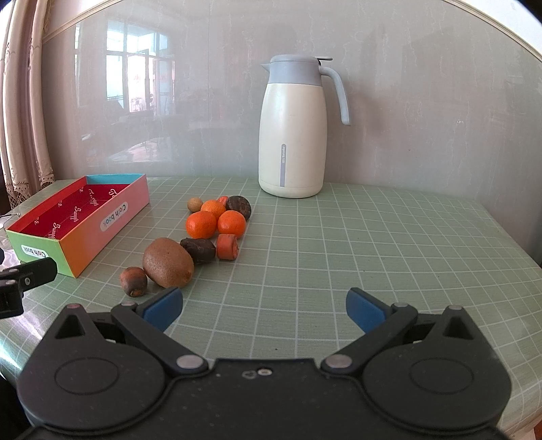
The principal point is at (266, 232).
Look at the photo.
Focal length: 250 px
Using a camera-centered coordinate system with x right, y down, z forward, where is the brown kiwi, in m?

(-0.096, 0.033, 0.237)

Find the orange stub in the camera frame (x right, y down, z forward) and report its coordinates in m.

(-0.044, 0.019, 0.288)

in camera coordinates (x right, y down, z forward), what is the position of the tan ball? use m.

(-0.116, -0.042, 0.403)

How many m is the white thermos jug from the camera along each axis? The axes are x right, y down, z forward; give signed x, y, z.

(0.045, -0.165, 0.404)

